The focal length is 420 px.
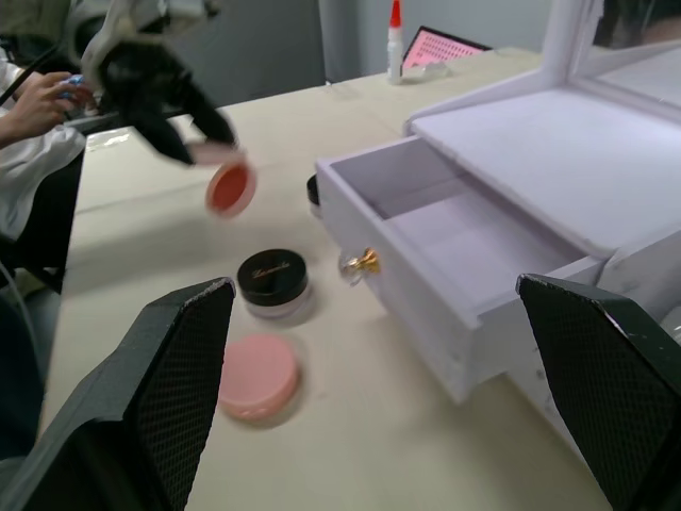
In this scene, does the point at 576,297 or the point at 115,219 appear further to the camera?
the point at 115,219

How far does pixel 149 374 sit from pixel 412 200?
23.0cm

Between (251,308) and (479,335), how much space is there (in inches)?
7.93

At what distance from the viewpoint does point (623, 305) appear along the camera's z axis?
7.3 centimetres

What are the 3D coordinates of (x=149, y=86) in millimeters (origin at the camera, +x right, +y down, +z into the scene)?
(-144, -122, 312)

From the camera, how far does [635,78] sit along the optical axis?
0.928ft

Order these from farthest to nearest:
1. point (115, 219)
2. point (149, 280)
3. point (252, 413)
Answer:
point (115, 219) > point (149, 280) > point (252, 413)

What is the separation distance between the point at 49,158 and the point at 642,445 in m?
1.086

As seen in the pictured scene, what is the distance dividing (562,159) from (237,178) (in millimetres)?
224

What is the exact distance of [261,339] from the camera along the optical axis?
0.285 meters

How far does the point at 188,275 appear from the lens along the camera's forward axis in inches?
14.03

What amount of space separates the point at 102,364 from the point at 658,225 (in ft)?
0.635

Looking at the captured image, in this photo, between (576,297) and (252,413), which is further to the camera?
(252,413)

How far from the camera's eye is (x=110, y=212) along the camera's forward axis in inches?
17.88

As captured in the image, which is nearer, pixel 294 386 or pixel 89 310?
pixel 294 386

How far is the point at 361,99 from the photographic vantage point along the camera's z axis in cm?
67.3

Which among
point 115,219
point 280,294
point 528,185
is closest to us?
point 528,185

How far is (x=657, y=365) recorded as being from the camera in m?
0.060

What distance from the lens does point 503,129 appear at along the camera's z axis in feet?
0.812

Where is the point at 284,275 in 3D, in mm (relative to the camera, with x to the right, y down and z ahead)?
(-42, 19, 309)

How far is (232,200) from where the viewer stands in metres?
0.335

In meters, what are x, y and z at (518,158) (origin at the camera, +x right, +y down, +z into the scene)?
(0.093, -0.048, 0.220)

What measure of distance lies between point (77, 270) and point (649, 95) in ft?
1.512
